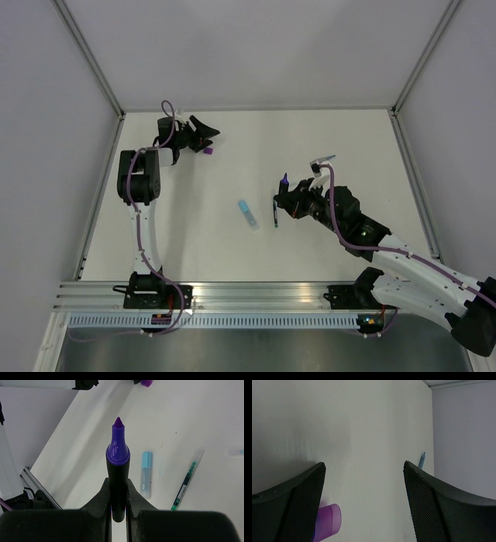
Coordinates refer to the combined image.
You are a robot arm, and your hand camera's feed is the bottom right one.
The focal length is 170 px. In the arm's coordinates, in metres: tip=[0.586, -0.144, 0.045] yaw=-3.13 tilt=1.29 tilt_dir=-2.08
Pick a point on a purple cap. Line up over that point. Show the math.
Purple cap: pixel (327, 522)
Where the gripper would land: (333, 465)
Offset right in the image ~ -0.021 m
Offset up in the image ~ -0.047 m
Image right, in the arm's axes = (cos(yaw), sin(yaw)) = (cos(-3.13), sin(-3.13)) = (-1.000, -0.012)
Image up, in the arm's axes = (-sin(yaw), cos(yaw)) = (0.012, -1.000)
Move = offset right * image right + offset up * image up = -0.021 * (-1.000, -0.012) + (-0.047) * (0.012, -1.000) = (0.020, 0.047) m
Target = tip + move = (0.586, -0.144) + (0.020, 0.047) = (0.606, -0.097) m
Length of the move = sqrt(0.020**2 + 0.047**2) = 0.051 m
Lined up before moving (within 0.02 m)? 0.051 >= 0.02, so no
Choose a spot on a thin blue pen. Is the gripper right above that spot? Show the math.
Thin blue pen: pixel (421, 460)
Where the gripper would land: (333, 465)
Offset right in the image ~ 0.416 m
Offset up in the image ~ 0.008 m
Image right, in the arm's axes = (cos(yaw), sin(yaw)) = (cos(-3.13), sin(-3.13)) = (-1.000, -0.012)
Image up, in the arm's axes = (-sin(yaw), cos(yaw)) = (0.012, -1.000)
Move = offset right * image right + offset up * image up = 0.416 * (-1.000, -0.012) + 0.008 * (0.012, -1.000) = (-0.416, -0.013) m
Target = tip + move = (0.586, -0.144) + (-0.416, -0.013) = (0.170, -0.157) m
Length of the move = sqrt((-0.416)**2 + (-0.013)**2) = 0.416 m
Lined up (within 0.02 m)? 0.416 >= 0.02, so no
